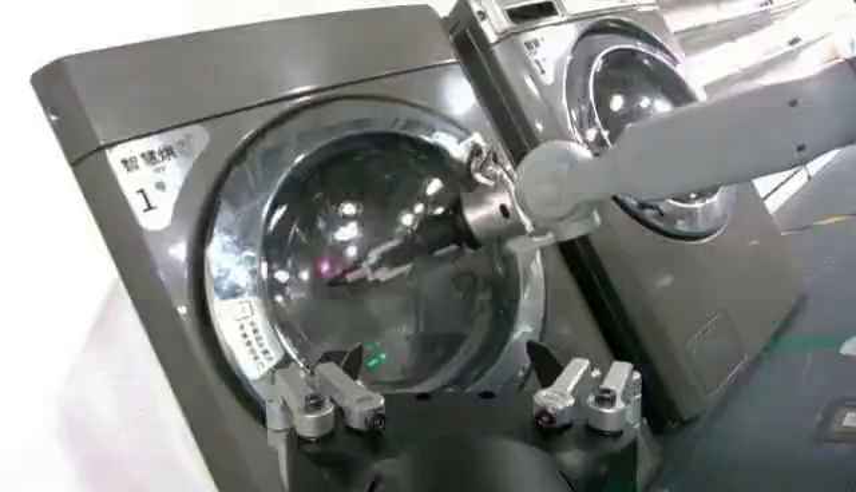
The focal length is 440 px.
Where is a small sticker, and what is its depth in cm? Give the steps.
Position in the image: (153, 161)
Edges: (154, 135), (173, 207)
Size in the image = √((173 - 154)² + (207 - 135)²) = 74 px
Physical size ≈ 10.3 cm
Distance = focal length · physical size / size in the image = 440 · 10.3 / 74 = 61.2 cm
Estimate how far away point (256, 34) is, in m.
0.692
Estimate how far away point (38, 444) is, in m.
1.061
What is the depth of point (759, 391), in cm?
78.2
